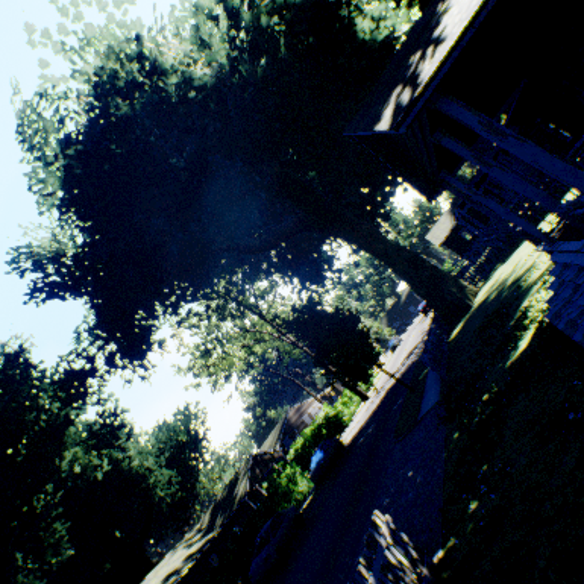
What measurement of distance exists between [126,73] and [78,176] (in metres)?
5.65

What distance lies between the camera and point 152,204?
23.8 metres

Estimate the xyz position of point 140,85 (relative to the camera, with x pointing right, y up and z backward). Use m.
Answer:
(-8.07, 10.93, -24.85)

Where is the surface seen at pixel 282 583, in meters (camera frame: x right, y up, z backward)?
(-0.44, -11.78, -19.98)

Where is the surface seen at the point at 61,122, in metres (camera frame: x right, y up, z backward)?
(-13.84, 10.18, -27.76)

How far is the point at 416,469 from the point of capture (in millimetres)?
13932

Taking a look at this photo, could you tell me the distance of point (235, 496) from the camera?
45.3 m

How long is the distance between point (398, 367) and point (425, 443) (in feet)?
107

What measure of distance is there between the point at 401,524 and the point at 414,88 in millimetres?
9508

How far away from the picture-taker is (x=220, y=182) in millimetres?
23673

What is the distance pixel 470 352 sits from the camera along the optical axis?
19.6m

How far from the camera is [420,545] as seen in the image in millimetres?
9651

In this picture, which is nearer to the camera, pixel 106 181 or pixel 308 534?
pixel 106 181

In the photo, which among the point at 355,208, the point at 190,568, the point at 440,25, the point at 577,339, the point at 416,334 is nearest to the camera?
the point at 440,25

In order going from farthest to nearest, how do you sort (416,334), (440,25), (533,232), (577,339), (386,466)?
(416,334) > (386,466) > (533,232) > (577,339) > (440,25)

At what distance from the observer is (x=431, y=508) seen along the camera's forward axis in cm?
1063

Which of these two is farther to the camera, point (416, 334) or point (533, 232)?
point (416, 334)

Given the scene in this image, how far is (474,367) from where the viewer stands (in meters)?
17.1

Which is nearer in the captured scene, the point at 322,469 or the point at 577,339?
the point at 577,339

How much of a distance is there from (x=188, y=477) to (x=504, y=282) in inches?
1820

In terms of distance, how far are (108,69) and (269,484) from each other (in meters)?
49.5

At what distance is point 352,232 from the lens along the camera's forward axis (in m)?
32.8

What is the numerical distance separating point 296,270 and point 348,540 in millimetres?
25332
